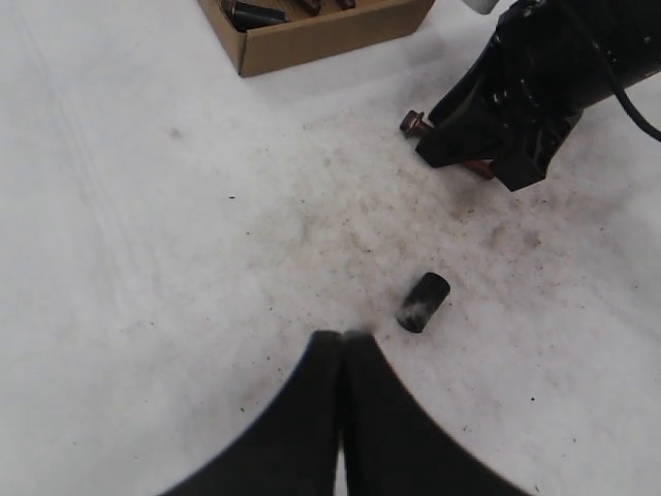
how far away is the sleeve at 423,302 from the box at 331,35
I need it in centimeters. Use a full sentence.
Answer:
The distance from the box at 331,35 to the sleeve at 423,302 is 19.2 centimeters.
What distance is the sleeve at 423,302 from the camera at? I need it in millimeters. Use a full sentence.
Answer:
The distance between the lens and the sleeve at 423,302 is 292 millimeters.
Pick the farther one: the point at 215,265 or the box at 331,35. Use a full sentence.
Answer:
Between the point at 215,265 and the box at 331,35, the more distant from the lens is the box at 331,35.
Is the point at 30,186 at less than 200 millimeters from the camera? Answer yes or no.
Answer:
No
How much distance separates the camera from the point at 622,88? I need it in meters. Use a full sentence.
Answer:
The point at 622,88 sits 0.256 meters from the camera.
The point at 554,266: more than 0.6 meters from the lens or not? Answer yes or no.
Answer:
No
